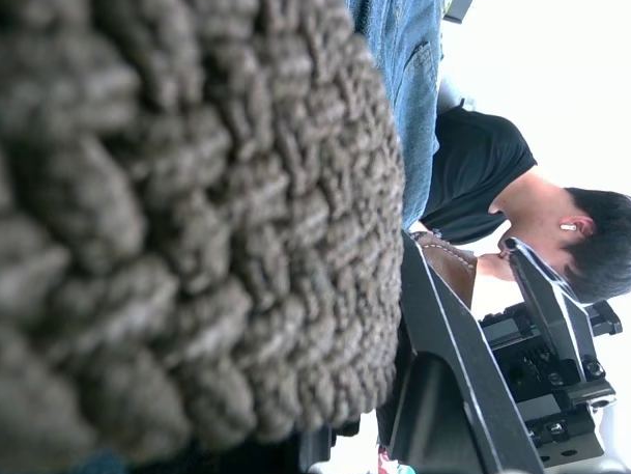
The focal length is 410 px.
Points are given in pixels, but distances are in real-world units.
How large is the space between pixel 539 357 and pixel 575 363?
12 mm

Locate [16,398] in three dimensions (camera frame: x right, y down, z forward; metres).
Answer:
(-0.032, 0.017, 0.043)

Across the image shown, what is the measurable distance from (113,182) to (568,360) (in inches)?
6.81

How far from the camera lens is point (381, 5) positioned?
0.619 ft

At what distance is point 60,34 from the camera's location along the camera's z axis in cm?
3.6

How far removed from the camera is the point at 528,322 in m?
0.173

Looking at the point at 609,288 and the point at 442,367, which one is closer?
the point at 442,367

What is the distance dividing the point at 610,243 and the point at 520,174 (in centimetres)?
21.5

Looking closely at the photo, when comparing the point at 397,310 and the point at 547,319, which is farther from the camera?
the point at 547,319

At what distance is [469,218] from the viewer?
0.938m

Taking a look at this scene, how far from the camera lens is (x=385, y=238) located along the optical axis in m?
0.063

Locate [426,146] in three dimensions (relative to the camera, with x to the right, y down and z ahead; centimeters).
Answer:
(9.9, -8.1, 36.7)

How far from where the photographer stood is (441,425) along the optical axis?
62 mm

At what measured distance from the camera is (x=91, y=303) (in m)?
0.040

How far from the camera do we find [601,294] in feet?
2.463

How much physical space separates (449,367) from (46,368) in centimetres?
5.2

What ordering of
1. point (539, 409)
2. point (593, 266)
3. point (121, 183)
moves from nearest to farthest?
point (121, 183), point (539, 409), point (593, 266)

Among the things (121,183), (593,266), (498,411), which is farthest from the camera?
(593,266)

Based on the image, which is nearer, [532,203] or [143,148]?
[143,148]

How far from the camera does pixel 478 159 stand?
33.10 inches

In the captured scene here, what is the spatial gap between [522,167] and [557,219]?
12.6cm

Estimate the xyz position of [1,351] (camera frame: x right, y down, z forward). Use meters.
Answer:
(-0.033, 0.012, 0.042)
